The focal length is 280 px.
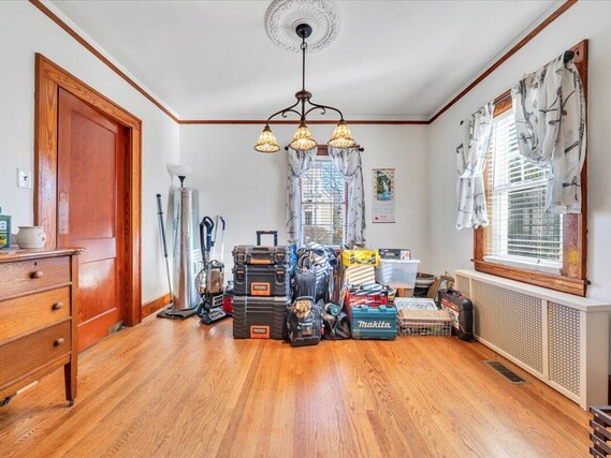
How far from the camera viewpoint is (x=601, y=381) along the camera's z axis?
161 centimetres

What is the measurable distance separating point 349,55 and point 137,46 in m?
1.87

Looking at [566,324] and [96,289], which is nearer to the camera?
[566,324]

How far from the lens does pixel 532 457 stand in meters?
1.30

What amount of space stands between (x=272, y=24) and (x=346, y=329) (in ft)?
8.76

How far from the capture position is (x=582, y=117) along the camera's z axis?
68.8 inches

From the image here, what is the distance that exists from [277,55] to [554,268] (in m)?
2.84

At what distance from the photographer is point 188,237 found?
3.53 meters

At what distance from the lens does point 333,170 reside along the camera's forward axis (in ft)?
13.4

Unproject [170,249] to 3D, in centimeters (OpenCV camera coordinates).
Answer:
(-176, 27, 367)

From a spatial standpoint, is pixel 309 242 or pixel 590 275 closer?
pixel 590 275

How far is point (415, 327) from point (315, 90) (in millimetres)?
2803

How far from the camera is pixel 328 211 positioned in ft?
13.4

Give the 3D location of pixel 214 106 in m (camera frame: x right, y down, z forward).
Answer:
(-1.20, -1.60, 3.69)

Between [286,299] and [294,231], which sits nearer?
[286,299]

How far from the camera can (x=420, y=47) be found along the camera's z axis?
2467mm

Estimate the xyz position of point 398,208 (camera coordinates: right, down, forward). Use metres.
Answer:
(1.36, -0.29, 4.08)

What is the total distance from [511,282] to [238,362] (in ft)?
7.41

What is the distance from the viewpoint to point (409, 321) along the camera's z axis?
9.14 ft

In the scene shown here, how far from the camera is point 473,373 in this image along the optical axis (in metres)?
2.02

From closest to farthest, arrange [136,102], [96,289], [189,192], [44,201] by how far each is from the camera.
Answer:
[44,201], [96,289], [136,102], [189,192]

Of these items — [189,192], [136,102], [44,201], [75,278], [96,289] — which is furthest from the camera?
[189,192]

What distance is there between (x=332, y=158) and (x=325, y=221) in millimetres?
906
